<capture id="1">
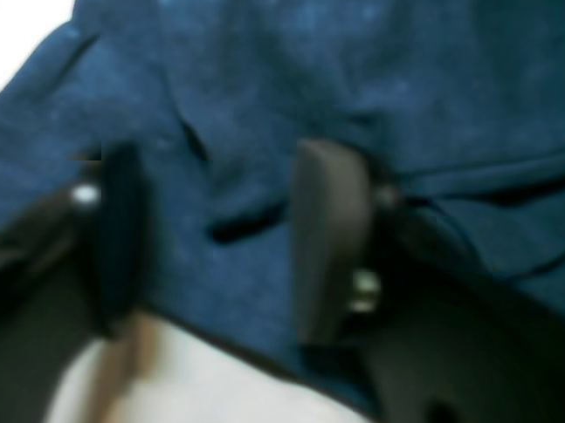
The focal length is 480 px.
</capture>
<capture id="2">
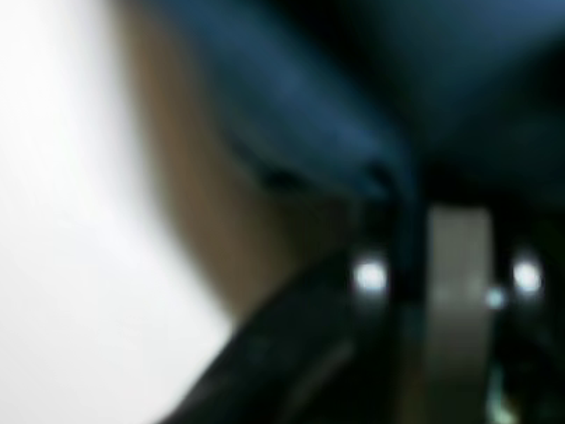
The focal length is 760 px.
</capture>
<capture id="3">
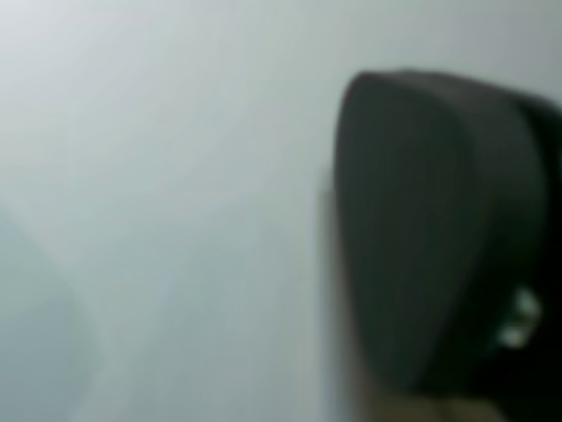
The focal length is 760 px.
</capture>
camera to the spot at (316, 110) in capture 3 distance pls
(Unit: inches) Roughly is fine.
6 inches
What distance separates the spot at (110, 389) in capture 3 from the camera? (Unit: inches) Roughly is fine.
5 inches
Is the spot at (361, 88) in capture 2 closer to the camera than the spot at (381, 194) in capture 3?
no
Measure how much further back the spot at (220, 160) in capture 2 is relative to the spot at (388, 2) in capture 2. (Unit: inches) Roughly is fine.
2 inches
